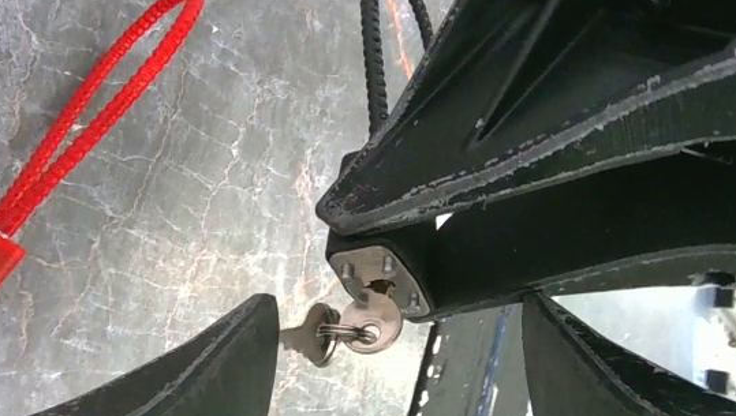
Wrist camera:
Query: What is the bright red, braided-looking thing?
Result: It is a looped red cord.
Query: Please report the distance between the lens and the silver key at [374, 317].
Result: 14.1 centimetres
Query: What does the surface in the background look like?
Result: Grey, with fine crack-like lines
Query: Report the depth value at the spot at pixel [702, 179].
Result: 13.6 centimetres
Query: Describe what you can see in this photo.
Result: A black lock with a metal plate has a key in it, and another key hangs from the same ring. Black curved parts with worn edges fill the upper right, and two dark gripper fingers reach in from the bottom. A red cord lies on the left, on a grey surface covered in fine cracks or veins.
